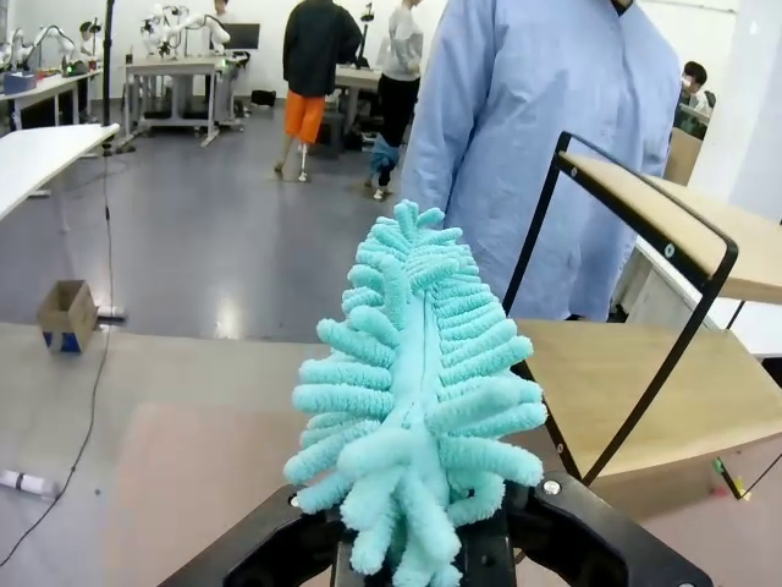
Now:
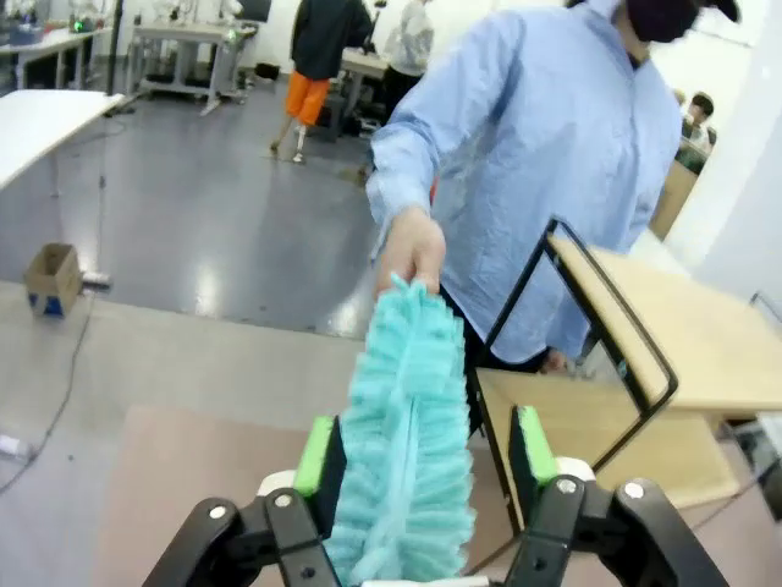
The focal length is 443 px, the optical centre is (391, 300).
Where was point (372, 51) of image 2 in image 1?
[364, 66]
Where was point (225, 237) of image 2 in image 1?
[237, 260]
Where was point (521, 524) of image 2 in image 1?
[580, 474]
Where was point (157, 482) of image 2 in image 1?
[166, 479]
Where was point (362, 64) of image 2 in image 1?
[355, 77]
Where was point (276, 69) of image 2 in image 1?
[272, 94]
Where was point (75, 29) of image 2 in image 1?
[67, 73]
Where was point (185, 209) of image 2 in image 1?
[194, 237]
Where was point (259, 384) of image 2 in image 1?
[285, 400]
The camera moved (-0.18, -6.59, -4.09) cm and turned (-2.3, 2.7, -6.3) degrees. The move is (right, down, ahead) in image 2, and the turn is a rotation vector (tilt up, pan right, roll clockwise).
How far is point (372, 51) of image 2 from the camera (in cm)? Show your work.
In image 1: (364, 66)
Lens distortion: too large to triangulate
Estimated depth ≈ 436.0 cm
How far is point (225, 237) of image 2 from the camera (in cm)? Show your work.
In image 1: (237, 260)
Lens distortion: too large to triangulate
Estimated depth ≈ 238.0 cm
